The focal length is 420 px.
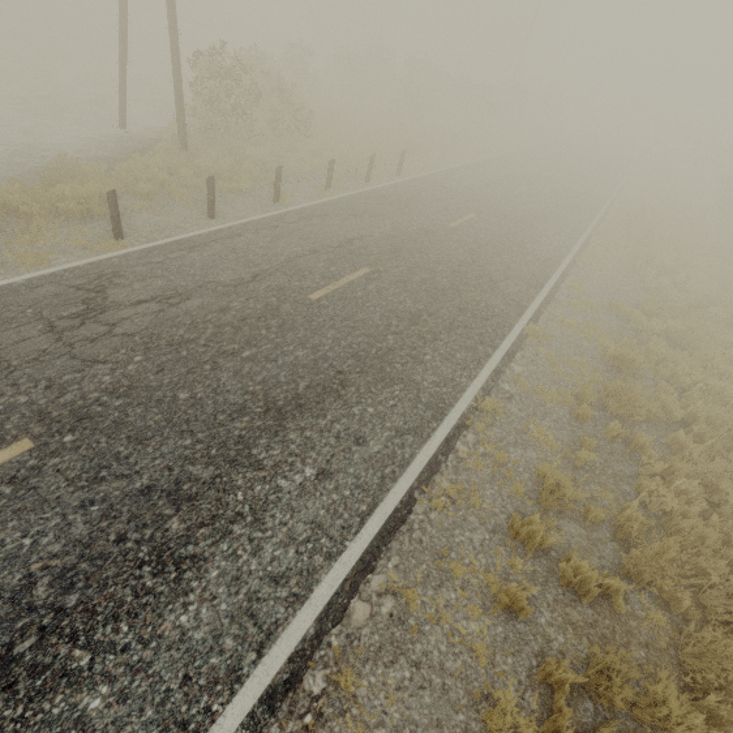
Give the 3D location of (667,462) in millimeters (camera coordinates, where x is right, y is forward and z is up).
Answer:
(5079, 7159, -1636)

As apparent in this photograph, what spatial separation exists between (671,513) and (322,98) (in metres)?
30.0

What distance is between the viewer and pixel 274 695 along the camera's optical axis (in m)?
3.51

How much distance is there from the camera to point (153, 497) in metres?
4.47

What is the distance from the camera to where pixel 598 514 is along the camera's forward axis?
589 cm

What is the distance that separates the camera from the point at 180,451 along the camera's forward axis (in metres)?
4.99

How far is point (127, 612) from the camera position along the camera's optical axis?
3617mm

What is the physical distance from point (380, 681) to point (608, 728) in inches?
86.4

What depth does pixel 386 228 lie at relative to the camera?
1243cm

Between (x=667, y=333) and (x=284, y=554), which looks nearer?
(x=284, y=554)

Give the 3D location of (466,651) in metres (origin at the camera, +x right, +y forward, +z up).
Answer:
(1.03, 4.24, -2.97)

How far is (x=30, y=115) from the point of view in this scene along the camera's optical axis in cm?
1523

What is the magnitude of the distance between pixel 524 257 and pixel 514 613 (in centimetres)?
1109

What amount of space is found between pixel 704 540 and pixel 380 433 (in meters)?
4.78

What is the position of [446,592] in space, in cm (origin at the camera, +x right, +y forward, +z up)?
(91, 468, -259)

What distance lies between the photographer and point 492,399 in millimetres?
7618

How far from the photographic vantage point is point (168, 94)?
22350mm

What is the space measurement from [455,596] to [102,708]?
11.4 feet

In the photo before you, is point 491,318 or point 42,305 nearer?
point 42,305

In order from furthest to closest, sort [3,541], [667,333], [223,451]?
[667,333] > [223,451] > [3,541]

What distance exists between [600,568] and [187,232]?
10.4 metres

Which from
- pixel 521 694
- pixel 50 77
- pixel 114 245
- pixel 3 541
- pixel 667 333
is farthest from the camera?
pixel 50 77

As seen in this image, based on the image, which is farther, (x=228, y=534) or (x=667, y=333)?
(x=667, y=333)
